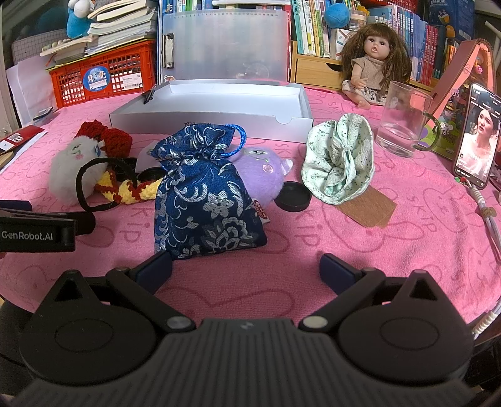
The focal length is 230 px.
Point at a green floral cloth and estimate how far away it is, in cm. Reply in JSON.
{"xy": [338, 167], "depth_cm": 20.4}
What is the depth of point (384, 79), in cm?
45.4
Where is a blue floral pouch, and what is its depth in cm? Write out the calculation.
Pixel: (206, 212)
Edge pixels: (191, 124), (212, 253)
Size in the image = √((212 - 191)² + (253 - 124)²) = 131 px
Actual size ≈ 9.2 cm
Depth = focal length × actual size / size in the image = 230 × 9.2 / 131 = 16.2 cm
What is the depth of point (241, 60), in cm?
52.4
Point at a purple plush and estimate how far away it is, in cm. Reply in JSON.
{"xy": [261, 170], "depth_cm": 18.1}
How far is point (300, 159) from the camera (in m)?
0.262
